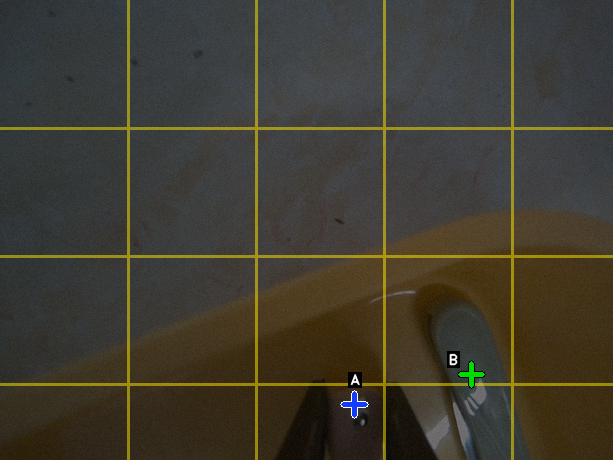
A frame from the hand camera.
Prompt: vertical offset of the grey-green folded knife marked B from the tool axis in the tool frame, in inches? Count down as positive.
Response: -0.5

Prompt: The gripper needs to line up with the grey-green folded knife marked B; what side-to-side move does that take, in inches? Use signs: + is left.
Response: -1.6

